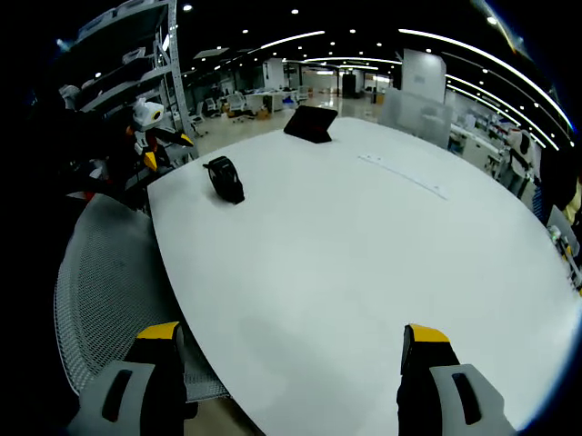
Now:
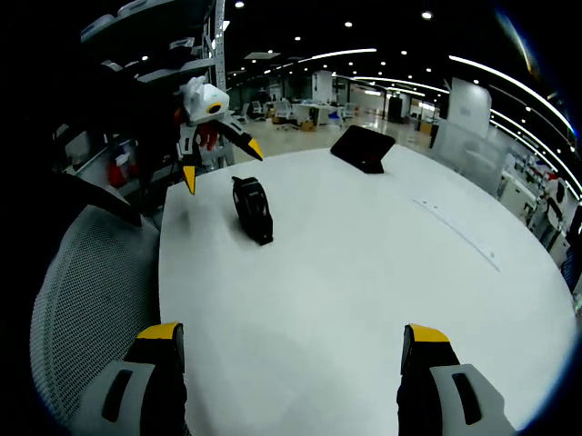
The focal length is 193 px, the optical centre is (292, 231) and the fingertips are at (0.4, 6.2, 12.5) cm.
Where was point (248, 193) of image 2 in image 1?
[221, 166]
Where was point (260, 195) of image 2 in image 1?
[230, 166]
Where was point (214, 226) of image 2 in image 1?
[196, 200]
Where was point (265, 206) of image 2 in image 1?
[235, 174]
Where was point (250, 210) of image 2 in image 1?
[224, 178]
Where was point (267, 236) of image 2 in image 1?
[240, 196]
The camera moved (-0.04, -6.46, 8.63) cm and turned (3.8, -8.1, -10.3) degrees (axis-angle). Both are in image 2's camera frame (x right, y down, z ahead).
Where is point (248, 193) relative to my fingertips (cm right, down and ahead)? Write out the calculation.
Match in image 1: (221, 166)
Lens distortion: too large to triangulate
Estimated depth: about 29.3 cm
Right of the camera: about -6.9 cm
Down from the camera: about -6.0 cm
From the fingertips = (right, down, depth) - fingertips = (-6.9, -6.0, 29.3) - (0.4, 6.2, 12.5) = (-7.3, -12.2, 16.8) cm
Between the fingers? no
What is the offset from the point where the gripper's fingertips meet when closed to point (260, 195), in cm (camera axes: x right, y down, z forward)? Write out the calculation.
Match in image 1: (230, 166)
Lens distortion: too large to triangulate
Estimated depth: about 29.8 cm
Right of the camera: about -5.1 cm
Down from the camera: about -5.7 cm
From the fingertips = (right, down, depth) - fingertips = (-5.1, -5.7, 29.8) - (0.4, 6.2, 12.5) = (-5.5, -11.9, 17.3) cm
Between the fingers? no
